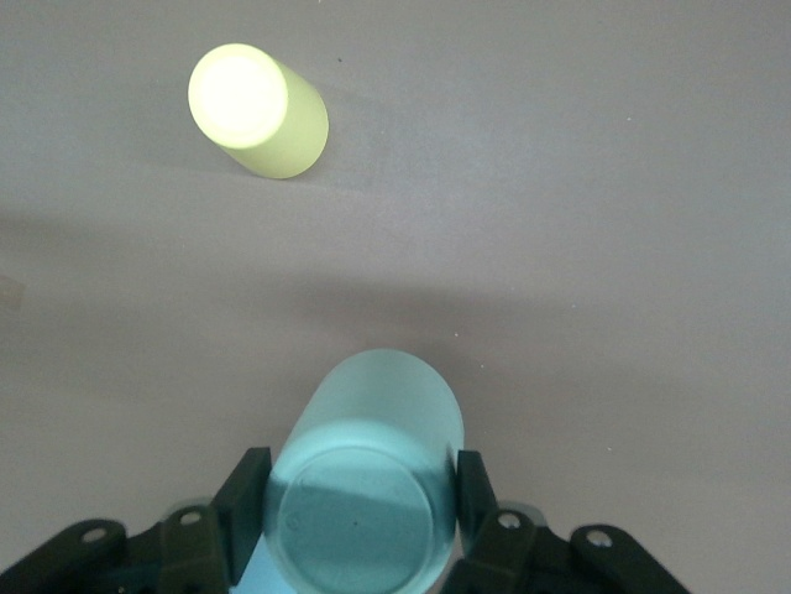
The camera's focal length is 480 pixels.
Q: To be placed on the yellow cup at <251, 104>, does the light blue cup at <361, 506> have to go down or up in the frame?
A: Up
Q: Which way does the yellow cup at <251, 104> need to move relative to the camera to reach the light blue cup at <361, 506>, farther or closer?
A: Closer
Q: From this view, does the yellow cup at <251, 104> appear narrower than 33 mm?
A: No
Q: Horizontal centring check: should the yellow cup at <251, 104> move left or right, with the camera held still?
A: Right
